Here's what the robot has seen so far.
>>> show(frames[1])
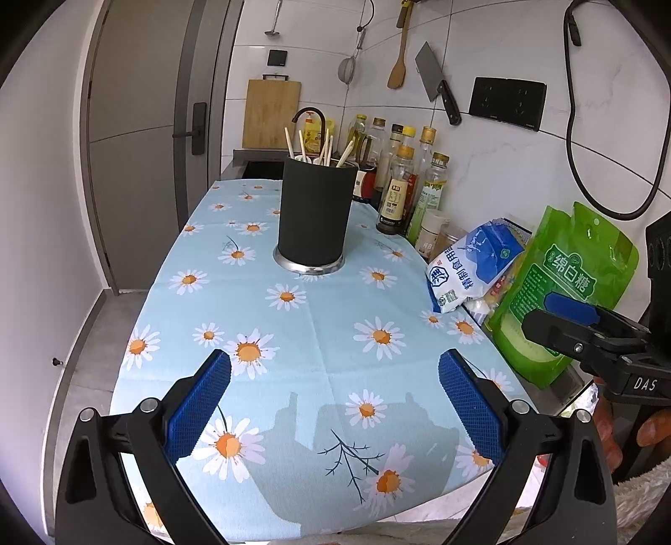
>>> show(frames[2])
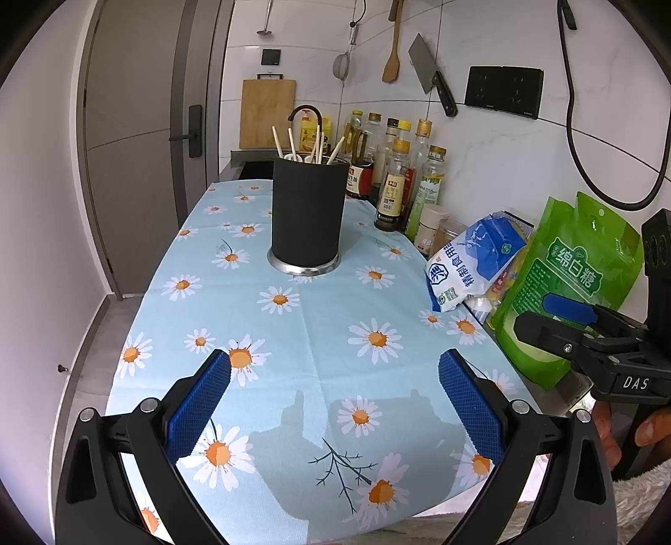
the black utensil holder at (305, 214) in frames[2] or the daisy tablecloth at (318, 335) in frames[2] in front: the daisy tablecloth
